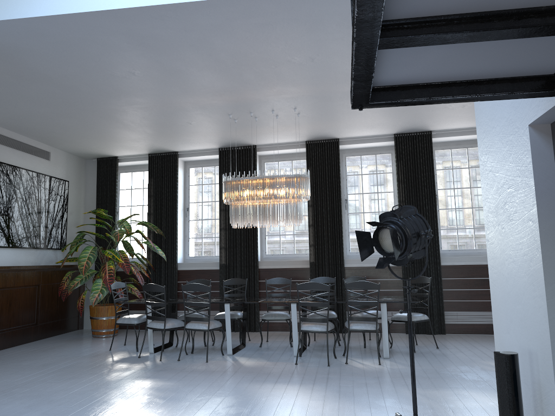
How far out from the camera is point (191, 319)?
605 centimetres

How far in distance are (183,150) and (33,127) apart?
8.56ft

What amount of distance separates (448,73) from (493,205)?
153 centimetres

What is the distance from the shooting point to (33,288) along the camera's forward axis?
7894 millimetres

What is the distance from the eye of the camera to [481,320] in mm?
7531

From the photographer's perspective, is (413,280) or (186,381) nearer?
(186,381)

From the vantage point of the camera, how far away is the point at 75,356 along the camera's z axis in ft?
21.1

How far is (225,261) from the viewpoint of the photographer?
8600 mm

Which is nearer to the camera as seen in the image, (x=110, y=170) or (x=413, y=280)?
(x=413, y=280)

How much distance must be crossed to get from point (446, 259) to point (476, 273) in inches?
19.4

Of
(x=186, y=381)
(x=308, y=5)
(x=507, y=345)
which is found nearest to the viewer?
(x=507, y=345)

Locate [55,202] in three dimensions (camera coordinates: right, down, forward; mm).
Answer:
(-3943, 240, 8511)

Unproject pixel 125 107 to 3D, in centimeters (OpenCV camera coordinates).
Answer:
(-206, -110, 650)

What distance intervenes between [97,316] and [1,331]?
141 centimetres

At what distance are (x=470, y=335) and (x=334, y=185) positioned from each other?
3.20 meters

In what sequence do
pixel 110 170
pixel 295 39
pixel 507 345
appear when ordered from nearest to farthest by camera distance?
pixel 507 345 → pixel 295 39 → pixel 110 170

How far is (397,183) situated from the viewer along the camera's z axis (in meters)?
8.05

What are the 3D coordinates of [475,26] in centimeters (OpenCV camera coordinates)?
(64, -53, 156)

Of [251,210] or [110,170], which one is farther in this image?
[110,170]

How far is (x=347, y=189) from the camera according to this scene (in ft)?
28.4

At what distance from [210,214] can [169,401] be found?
520cm

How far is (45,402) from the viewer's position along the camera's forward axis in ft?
14.1

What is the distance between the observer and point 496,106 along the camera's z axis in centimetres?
310
